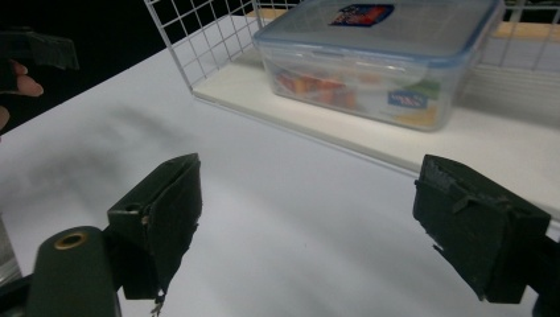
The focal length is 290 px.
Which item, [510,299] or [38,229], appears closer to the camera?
[510,299]

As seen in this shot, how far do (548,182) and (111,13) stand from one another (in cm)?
68.1

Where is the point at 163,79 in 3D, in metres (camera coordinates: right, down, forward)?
(-0.185, -0.124, 0.455)

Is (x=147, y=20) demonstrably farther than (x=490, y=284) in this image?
Yes

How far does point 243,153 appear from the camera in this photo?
0.288 metres

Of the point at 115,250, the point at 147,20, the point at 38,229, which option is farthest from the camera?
the point at 147,20

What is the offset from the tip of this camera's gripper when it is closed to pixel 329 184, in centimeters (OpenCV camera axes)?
(3.3, 1.5, 12.6)

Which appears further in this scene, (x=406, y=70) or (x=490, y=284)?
(x=406, y=70)

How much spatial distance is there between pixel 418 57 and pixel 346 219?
0.406ft

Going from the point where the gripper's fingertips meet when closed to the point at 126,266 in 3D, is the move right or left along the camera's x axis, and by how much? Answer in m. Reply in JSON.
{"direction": "left", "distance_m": 0.044}

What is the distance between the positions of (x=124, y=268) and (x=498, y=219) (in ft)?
0.280

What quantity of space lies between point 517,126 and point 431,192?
0.644 ft

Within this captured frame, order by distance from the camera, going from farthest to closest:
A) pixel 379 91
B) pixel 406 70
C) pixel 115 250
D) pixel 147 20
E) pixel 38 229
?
pixel 147 20 > pixel 38 229 > pixel 379 91 > pixel 406 70 > pixel 115 250

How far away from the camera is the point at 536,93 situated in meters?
0.243

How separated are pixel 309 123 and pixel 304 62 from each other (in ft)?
0.186

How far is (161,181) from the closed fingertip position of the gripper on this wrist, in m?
0.055

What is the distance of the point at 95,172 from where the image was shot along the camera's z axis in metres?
0.316

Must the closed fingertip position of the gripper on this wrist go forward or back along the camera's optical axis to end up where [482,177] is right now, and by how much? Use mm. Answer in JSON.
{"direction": "back", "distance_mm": 34}

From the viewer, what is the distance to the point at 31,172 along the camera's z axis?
1.126ft

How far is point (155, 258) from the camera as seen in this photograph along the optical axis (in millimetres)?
65

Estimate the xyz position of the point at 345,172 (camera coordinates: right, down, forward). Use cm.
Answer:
(5.6, 1.2, 24.3)

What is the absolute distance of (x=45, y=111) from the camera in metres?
0.505

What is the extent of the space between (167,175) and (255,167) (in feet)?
0.633

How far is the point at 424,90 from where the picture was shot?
0.209 metres

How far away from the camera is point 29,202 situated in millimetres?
302

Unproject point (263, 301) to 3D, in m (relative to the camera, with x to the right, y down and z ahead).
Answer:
(-0.010, 0.091, 0.182)

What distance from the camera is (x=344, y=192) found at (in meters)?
0.229
